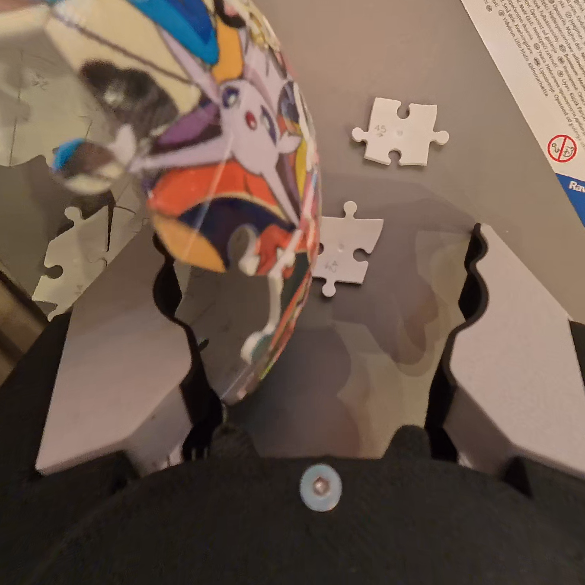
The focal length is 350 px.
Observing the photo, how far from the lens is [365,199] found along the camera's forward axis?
14.2cm

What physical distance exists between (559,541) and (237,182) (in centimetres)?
6.4

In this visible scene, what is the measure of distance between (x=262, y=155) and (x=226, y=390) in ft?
0.18

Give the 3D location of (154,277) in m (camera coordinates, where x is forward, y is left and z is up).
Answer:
(0.098, 0.037, 0.005)

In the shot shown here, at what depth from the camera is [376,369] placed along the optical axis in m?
0.15

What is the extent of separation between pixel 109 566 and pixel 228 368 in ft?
0.11

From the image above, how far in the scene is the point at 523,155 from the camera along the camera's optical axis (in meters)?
0.13

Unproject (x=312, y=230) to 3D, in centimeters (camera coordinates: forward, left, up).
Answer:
(7.0, -0.5, 1.3)

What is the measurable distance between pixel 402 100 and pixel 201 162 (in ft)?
0.42

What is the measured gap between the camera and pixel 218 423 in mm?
152

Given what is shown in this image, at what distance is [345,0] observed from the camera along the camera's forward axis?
137 mm

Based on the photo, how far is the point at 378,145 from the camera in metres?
0.14

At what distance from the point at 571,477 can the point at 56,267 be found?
178 millimetres

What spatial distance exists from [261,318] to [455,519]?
42 millimetres

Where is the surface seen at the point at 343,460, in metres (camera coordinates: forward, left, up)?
(0.056, -0.008, -0.025)

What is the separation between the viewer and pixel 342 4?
0.450 feet

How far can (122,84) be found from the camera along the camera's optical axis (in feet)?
0.13

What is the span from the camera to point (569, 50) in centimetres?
12.9
